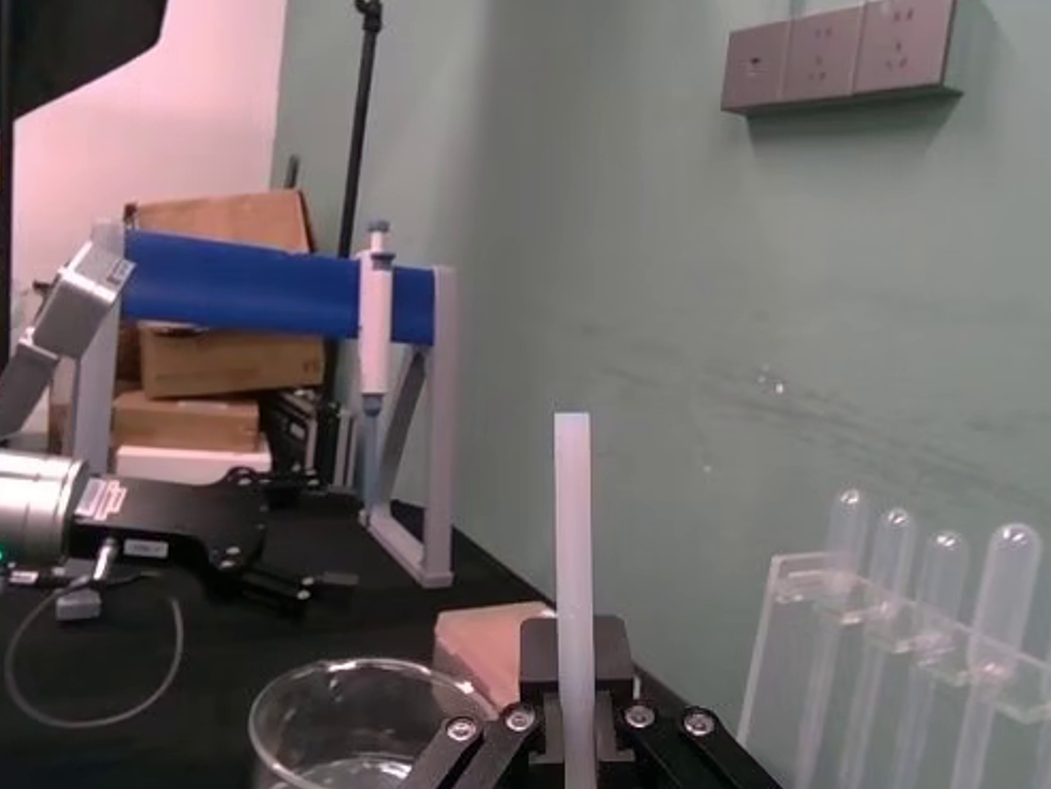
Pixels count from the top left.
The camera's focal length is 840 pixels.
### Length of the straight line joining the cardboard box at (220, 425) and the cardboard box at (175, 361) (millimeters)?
188mm.

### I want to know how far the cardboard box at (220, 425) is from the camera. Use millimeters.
1832mm.

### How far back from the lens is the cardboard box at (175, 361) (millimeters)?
1878mm.

